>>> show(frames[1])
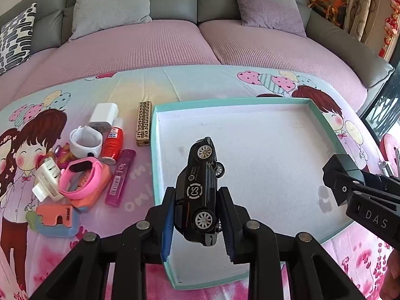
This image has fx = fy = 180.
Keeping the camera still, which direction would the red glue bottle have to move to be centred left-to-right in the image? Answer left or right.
right

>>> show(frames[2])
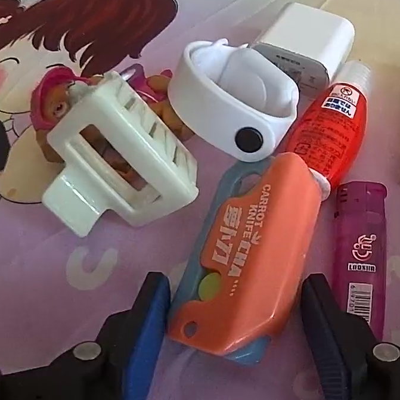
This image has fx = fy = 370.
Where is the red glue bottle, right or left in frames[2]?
right

